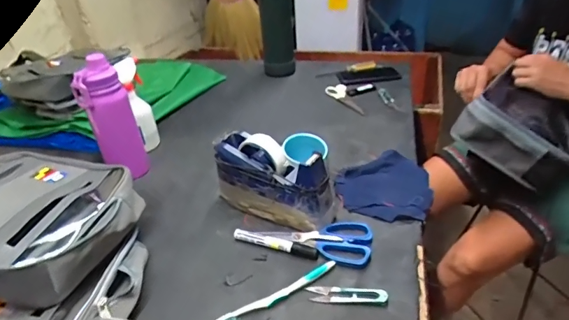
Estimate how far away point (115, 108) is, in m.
0.696
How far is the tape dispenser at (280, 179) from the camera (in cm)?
63.2
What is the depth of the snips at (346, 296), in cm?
50.2
